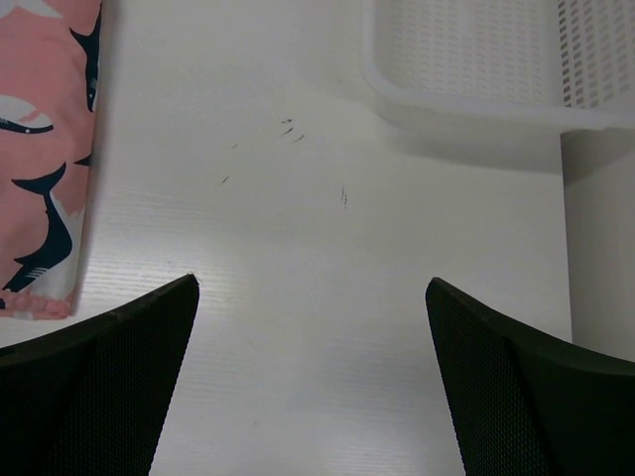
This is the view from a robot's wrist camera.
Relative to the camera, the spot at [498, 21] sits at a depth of 43 cm.
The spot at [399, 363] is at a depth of 36 cm.
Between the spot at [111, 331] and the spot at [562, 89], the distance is 49 cm.
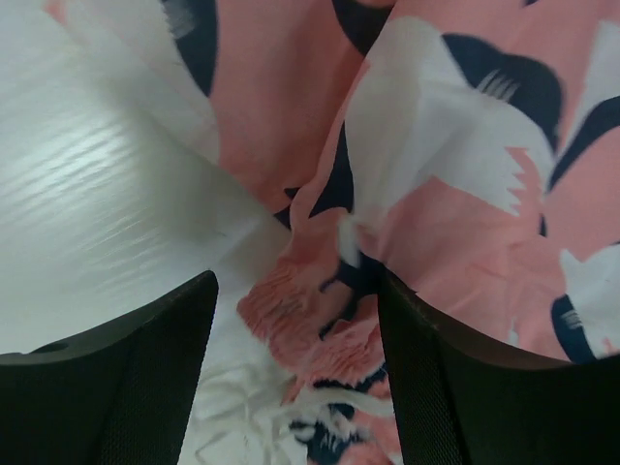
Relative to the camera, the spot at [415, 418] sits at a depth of 10 cm.
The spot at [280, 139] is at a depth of 15 cm.
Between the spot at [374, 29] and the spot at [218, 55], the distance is 6 cm.
